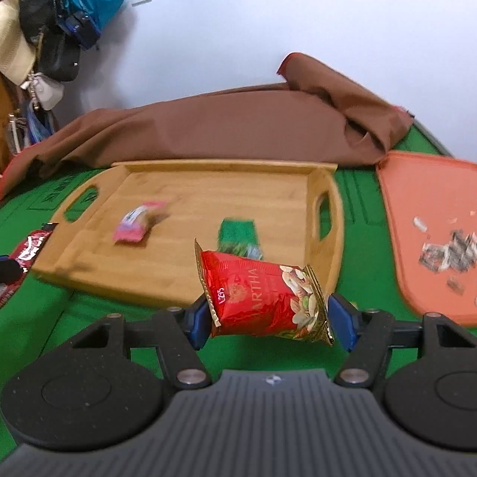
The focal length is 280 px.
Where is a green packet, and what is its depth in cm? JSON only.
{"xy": [238, 237], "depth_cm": 27.2}
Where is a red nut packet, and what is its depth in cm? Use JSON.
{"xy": [266, 301], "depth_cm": 11.9}
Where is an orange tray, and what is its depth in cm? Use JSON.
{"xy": [446, 199], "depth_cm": 36.2}
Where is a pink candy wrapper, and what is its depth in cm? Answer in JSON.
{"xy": [137, 224], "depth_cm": 28.4}
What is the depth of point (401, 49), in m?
0.701
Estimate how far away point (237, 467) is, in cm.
3.2
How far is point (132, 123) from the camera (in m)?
0.443
